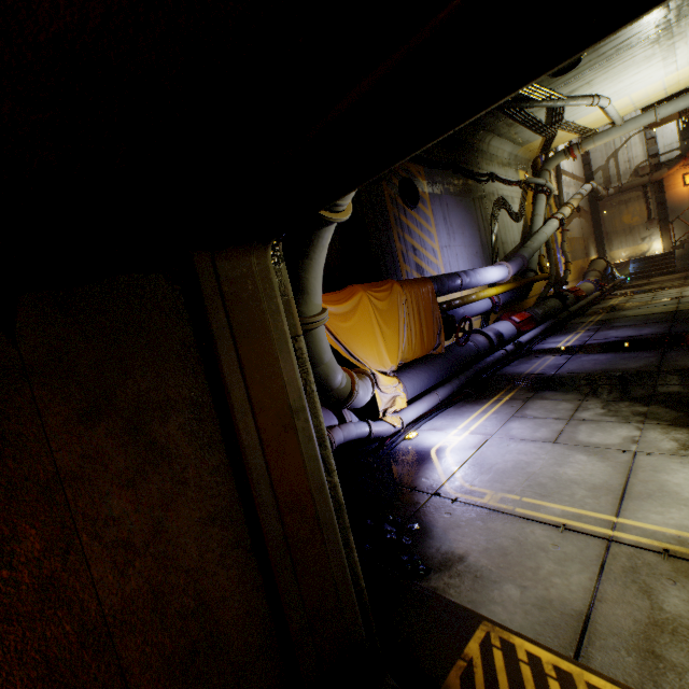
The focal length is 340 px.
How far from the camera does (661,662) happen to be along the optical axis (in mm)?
1728

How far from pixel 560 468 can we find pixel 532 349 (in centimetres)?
634

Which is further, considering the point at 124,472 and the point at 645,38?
the point at 645,38

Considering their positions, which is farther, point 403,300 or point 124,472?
point 403,300

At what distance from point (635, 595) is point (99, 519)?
289cm

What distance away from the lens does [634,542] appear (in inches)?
97.0

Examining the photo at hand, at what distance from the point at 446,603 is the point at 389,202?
8180 millimetres

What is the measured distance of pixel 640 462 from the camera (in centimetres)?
335

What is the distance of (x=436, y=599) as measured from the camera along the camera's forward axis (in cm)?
236

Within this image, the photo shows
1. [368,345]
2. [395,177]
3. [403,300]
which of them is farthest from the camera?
[395,177]

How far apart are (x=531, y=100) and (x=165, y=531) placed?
541 inches

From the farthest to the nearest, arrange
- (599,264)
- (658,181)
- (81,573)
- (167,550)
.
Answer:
(658,181)
(599,264)
(167,550)
(81,573)

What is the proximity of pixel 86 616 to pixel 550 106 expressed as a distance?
579 inches

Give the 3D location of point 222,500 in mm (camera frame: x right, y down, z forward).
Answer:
(-484, 616, 1364)

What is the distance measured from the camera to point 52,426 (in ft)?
3.42

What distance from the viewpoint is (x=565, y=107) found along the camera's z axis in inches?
463

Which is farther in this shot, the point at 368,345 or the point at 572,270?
the point at 572,270

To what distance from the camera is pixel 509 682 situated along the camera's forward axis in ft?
5.77

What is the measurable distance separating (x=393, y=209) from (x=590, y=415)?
20.6 feet

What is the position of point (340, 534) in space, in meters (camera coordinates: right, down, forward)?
(-0.02, 0.97, 1.75)

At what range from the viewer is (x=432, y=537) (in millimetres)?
2992

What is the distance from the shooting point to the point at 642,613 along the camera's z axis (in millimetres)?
1979

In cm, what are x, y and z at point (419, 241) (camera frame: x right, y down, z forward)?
(202, -278, 931)
